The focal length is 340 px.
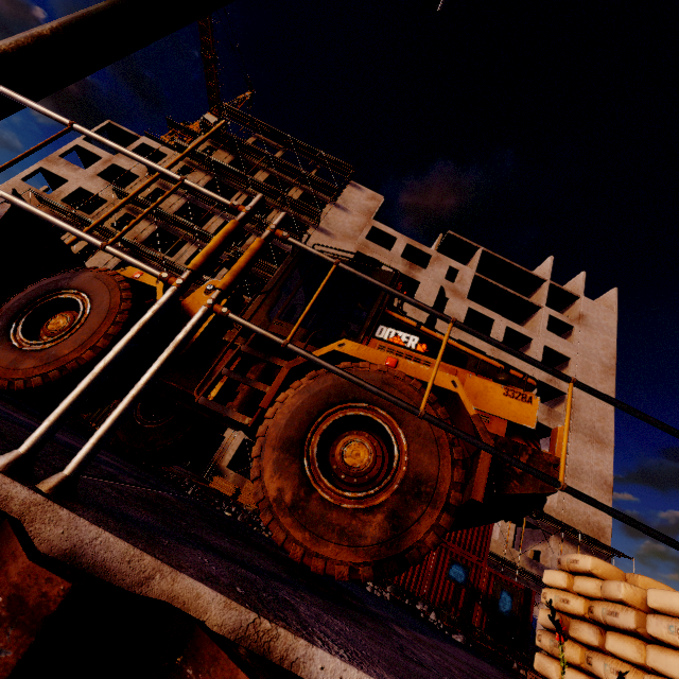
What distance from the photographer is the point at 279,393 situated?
3795mm

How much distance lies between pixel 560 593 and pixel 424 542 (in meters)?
2.37

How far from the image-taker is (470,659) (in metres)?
2.86

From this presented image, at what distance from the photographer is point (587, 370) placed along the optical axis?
3203 centimetres

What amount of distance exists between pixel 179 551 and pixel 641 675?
3.90 metres

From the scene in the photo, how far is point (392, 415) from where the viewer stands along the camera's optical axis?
10.5ft

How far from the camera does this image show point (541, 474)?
134 cm

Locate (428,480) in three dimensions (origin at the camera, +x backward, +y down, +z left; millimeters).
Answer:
(-2838, 1175, -741)

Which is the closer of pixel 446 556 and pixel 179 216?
pixel 446 556

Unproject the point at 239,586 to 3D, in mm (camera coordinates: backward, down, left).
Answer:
(-1103, 801, 326)

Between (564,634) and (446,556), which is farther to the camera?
(446,556)

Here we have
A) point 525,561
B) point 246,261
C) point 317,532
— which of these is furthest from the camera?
point 525,561

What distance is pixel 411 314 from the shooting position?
3089 cm

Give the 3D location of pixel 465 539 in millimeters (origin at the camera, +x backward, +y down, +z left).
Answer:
(-15734, 9269, -5827)

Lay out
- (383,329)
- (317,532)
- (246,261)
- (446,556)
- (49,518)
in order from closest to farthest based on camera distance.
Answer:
(49,518)
(246,261)
(317,532)
(383,329)
(446,556)

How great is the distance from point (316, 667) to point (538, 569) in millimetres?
30255

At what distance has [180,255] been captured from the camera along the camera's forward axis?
93.8 feet

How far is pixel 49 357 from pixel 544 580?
6.24 metres

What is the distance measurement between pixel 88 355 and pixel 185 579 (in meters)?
3.85

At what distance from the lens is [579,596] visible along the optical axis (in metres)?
3.51

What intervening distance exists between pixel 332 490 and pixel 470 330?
195 centimetres

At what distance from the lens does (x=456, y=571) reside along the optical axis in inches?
594

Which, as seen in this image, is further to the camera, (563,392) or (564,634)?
(563,392)
